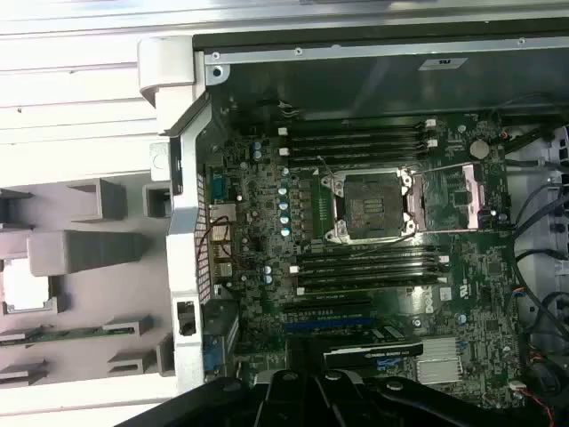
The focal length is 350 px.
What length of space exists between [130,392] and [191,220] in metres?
0.26

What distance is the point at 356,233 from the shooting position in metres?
0.36

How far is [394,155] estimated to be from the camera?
36.1 centimetres

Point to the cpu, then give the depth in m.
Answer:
(26,285), 0.347 m

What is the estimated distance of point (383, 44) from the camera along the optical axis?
0.701ft

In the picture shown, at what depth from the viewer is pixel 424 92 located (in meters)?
0.30

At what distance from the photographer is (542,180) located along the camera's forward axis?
14.97 inches

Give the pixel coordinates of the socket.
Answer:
(372,205)

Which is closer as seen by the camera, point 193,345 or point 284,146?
point 193,345

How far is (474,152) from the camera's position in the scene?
360 millimetres

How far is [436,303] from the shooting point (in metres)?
0.36

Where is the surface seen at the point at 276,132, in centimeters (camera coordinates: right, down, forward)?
(-0.7, -8.7, 36.0)

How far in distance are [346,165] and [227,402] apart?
0.970 ft

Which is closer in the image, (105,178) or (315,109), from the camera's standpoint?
(315,109)

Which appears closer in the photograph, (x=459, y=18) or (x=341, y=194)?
(x=341, y=194)

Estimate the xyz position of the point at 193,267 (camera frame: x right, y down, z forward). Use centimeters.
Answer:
(-5.2, 2.8, 20.4)

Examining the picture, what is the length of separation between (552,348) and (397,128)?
0.28 metres

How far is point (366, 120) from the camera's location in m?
0.36

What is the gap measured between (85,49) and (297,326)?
37.2 centimetres
